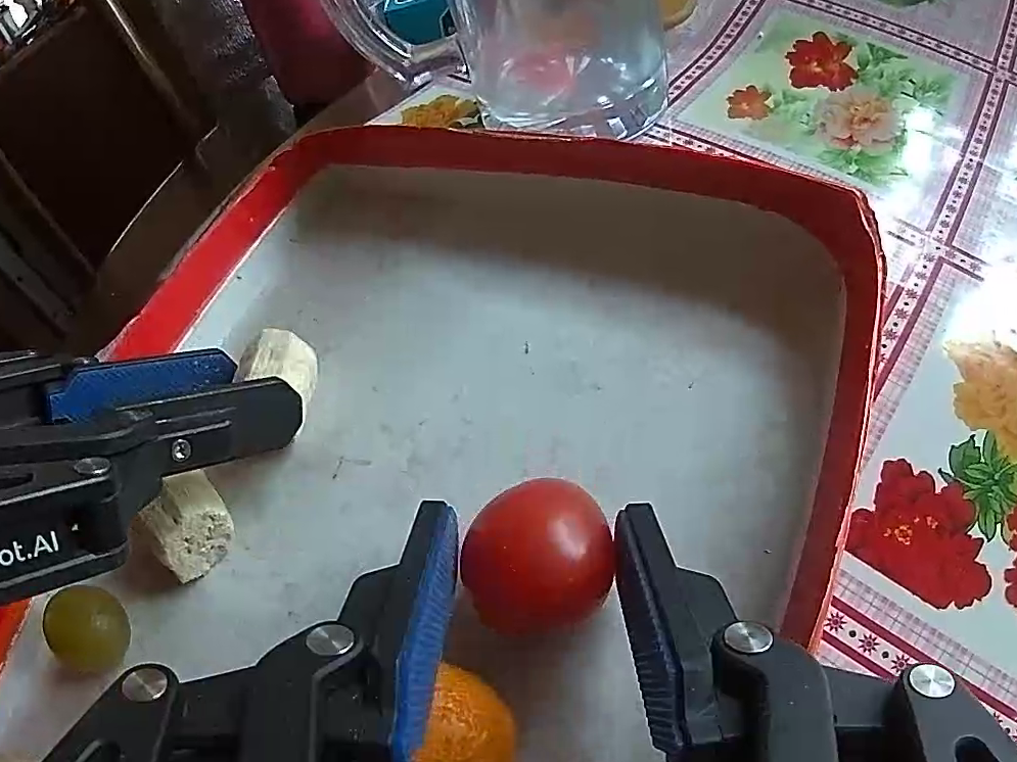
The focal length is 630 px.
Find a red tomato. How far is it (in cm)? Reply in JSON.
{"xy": [538, 556], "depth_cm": 10.4}
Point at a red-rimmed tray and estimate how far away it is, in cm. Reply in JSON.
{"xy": [640, 321], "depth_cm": 17.3}
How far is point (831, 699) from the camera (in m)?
0.063
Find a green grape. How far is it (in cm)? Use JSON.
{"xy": [83, 625], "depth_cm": 12.8}
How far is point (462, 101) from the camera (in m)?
0.278
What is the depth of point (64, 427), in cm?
9.9
